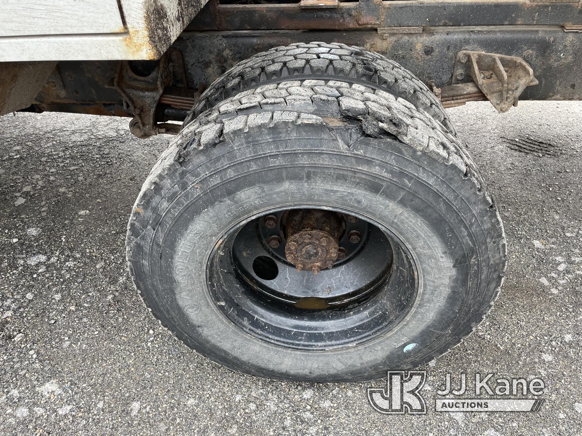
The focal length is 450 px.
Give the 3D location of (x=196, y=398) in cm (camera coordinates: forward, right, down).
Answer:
(205, -43, 83)

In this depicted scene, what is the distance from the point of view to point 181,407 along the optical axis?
79.3 inches

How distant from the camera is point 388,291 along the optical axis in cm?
188

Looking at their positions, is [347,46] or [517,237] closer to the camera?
[347,46]

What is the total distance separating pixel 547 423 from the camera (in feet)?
6.34

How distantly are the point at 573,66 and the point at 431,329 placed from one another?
1610 millimetres

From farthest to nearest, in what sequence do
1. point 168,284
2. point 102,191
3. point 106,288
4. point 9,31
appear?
1. point 102,191
2. point 106,288
3. point 168,284
4. point 9,31

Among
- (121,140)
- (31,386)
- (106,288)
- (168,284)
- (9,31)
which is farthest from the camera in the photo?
(121,140)

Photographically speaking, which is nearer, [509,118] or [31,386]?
[31,386]

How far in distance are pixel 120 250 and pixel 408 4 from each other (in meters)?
2.23

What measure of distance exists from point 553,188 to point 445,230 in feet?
8.03

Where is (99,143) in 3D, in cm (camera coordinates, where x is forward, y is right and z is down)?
(421, -180, -70)

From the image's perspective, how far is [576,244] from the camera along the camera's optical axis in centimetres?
295

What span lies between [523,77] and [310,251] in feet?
4.69

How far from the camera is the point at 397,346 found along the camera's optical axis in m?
1.85

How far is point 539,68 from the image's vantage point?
2328mm

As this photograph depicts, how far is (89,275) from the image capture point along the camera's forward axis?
2729 millimetres

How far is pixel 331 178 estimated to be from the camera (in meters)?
1.54

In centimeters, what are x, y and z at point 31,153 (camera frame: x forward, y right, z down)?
(402, -233, -58)

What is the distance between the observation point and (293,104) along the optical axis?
159 cm

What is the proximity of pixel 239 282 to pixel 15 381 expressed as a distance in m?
1.19

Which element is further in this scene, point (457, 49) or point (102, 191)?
point (102, 191)

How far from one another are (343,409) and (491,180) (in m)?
2.41
